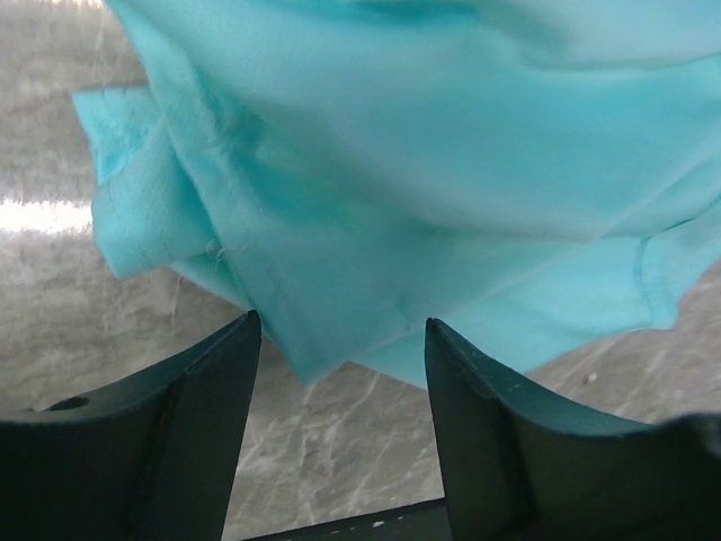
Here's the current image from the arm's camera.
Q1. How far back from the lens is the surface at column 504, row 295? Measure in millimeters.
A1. 198 mm

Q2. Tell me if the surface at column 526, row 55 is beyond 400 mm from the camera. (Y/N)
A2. N

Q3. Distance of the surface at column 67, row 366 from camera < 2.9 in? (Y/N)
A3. N

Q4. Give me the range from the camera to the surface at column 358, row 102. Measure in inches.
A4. 5.4 in

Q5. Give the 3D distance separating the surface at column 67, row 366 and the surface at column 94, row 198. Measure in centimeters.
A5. 6.5 cm

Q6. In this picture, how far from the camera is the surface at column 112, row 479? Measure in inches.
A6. 2.5 in

